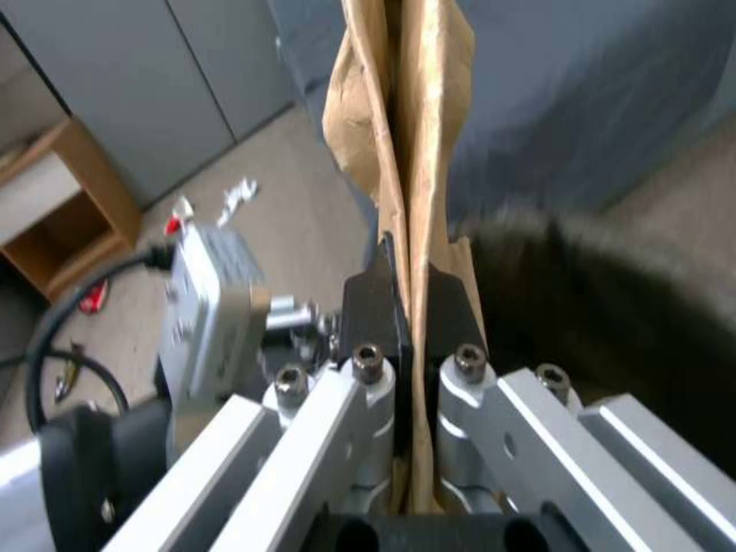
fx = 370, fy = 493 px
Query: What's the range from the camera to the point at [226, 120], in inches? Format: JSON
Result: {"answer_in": 71.1}
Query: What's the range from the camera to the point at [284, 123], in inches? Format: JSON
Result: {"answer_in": 74.8}
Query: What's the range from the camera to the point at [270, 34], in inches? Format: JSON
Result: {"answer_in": 67.5}
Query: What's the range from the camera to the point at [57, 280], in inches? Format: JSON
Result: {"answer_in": 62.3}
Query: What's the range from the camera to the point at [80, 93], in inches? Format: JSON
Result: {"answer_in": 62.3}
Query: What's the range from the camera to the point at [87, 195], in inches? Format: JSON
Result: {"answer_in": 61.0}
